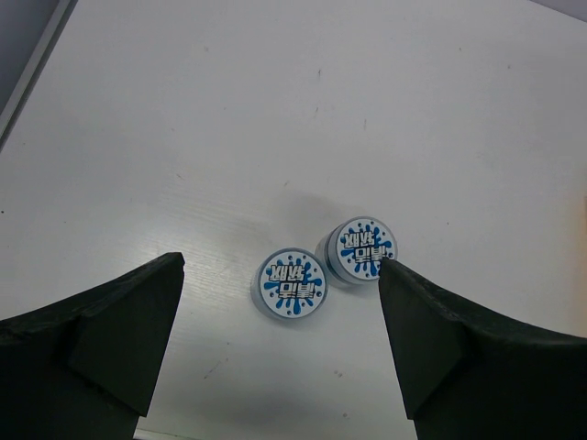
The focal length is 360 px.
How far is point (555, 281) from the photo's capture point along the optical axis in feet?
1.48

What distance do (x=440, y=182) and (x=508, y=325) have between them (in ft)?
1.34

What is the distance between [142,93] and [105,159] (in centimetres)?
8.8

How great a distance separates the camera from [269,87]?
438 mm

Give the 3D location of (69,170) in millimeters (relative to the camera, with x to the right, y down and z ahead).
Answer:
(-231, -55, 368)

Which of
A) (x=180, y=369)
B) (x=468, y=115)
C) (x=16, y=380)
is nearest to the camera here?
(x=16, y=380)

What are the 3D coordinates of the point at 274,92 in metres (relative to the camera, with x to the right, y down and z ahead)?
(-0.023, -0.160, 0.438)

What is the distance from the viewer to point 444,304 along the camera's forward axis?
3.59 inches

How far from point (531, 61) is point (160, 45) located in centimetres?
53.1

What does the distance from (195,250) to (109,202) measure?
0.10m

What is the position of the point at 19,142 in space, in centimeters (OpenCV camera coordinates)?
(-28.1, -8.3, 36.5)

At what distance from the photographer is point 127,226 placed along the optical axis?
0.37 meters

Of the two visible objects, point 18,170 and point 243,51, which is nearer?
point 18,170

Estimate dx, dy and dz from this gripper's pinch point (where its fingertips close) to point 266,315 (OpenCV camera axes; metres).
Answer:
(-0.022, 0.079, 0.222)

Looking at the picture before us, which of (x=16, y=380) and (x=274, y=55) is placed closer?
(x=16, y=380)

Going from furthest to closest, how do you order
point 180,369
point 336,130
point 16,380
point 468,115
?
point 468,115 > point 336,130 > point 180,369 > point 16,380

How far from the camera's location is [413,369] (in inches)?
4.14

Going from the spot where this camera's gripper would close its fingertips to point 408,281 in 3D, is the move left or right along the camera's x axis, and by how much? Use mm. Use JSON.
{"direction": "right", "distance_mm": 42}

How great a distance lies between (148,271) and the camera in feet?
0.39

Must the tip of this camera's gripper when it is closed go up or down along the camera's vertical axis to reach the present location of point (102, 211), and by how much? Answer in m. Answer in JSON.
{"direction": "up", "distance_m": 0.029}

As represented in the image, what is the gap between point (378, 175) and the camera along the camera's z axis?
43.8 cm

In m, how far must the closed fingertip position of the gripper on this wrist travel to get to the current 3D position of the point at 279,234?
0.25

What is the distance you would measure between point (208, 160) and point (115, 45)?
6.95 inches

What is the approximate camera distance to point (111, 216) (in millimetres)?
366

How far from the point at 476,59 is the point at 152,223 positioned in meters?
0.50

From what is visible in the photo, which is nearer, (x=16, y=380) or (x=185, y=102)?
(x=16, y=380)

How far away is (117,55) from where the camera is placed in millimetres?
409
